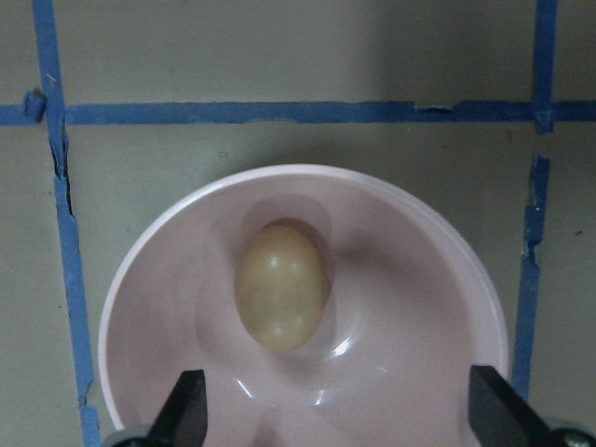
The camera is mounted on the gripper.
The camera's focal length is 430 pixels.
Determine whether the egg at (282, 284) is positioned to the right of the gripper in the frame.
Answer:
No.
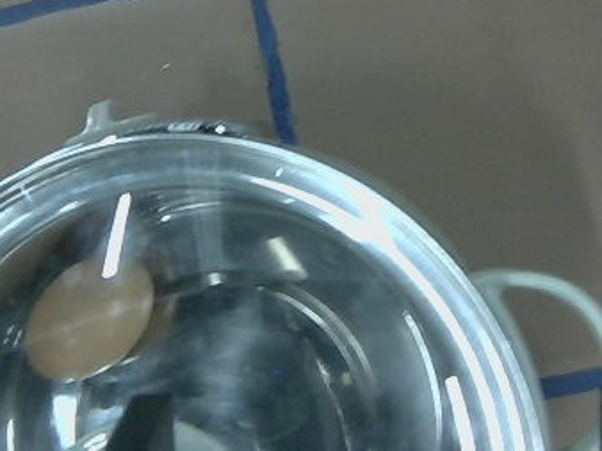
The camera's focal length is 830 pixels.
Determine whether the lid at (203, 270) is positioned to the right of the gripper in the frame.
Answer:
No.
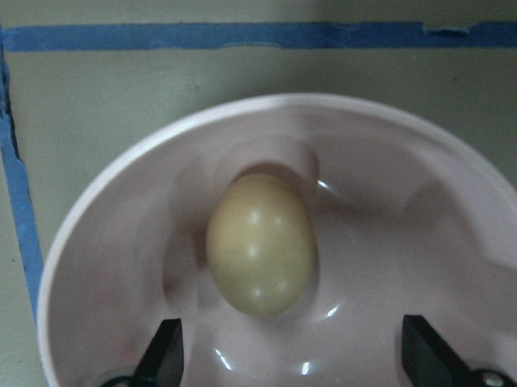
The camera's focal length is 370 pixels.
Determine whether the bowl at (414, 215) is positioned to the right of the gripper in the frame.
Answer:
Yes.
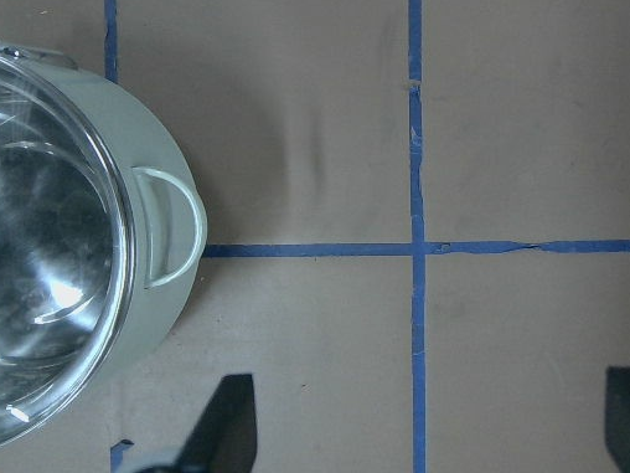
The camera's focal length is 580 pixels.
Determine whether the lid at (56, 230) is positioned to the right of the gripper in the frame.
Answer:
No.
